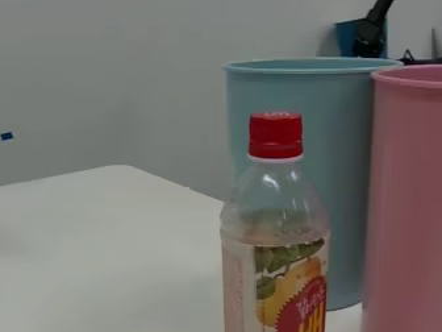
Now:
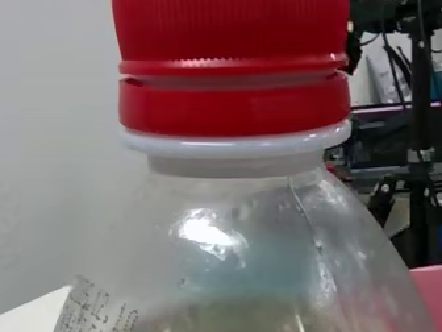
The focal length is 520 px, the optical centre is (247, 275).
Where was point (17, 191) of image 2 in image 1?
[78, 95]
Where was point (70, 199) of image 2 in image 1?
[126, 113]
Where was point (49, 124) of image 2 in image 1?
[116, 35]
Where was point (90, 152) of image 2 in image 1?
[150, 70]
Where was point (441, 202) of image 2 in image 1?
out of view
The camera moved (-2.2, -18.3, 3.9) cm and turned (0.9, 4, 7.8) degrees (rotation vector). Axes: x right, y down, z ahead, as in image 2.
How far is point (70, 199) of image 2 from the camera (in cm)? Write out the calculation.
Match in image 1: (126, 113)
Lens distortion: small
Without the rotation = (126, 113) rotated by (-0.9, -4, -7.8) degrees = (67, 139)
Shift in y = 139 - 199 = -60 px
Pixels from centre = 139 - 275 = -136 px
Depth = (focal length × move down - pixels from centre × move ahead) / shift = (520 × (-18.3) - (-136) × 3.9) / (-60) = (-9516 - (-530.4)) / (-60) = -8985.6 / (-60) = 149.8 cm
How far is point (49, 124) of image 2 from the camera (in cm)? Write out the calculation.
Match in image 1: (116, 35)
Lens distortion: small
Without the rotation = (116, 35) rotated by (-0.9, -4, -7.8) degrees = (46, 62)
Shift in y = 62 - 124 = -62 px
Pixels from centre = 62 - 275 = -213 px
Depth = (focal length × move down - pixels from centre × move ahead) / shift = (520 × (-18.3) - (-213) × 3.9) / (-62) = (-9516 - (-830.7)) / (-62) = -8685.3 / (-62) = 140.1 cm
